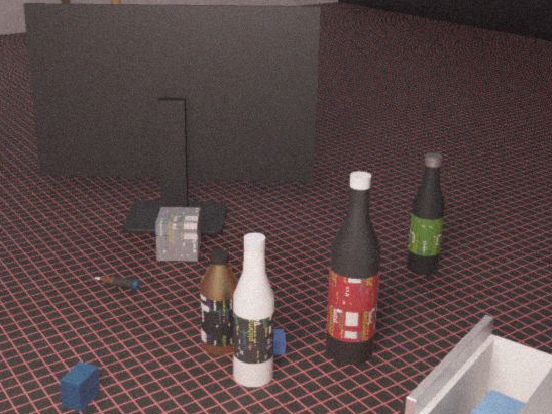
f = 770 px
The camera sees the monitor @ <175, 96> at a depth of 5.3 ft.
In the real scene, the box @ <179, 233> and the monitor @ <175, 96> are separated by 1.0 ft, point to point.
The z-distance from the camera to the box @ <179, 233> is 5.0 ft.
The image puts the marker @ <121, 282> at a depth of 4.6 ft.
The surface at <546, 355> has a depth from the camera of 3.4 ft.
